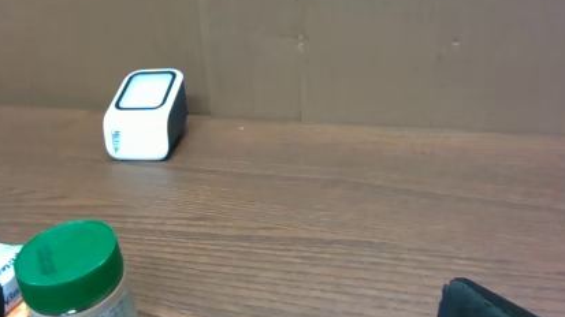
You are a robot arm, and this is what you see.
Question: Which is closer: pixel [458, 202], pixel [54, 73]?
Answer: pixel [458, 202]

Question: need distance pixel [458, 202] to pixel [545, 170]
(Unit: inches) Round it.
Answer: 5 in

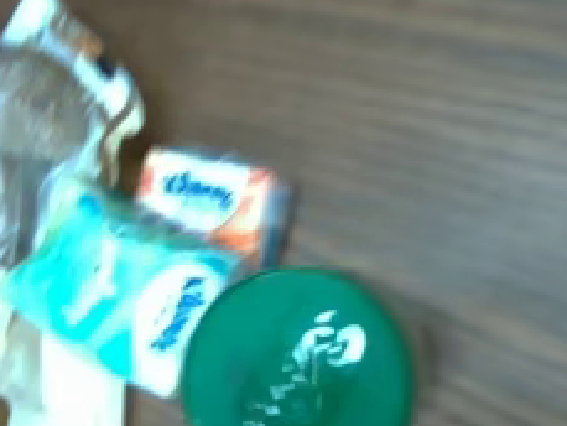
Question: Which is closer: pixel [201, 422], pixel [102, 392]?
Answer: pixel [201, 422]

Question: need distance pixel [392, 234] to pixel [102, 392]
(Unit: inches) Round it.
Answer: 5 in

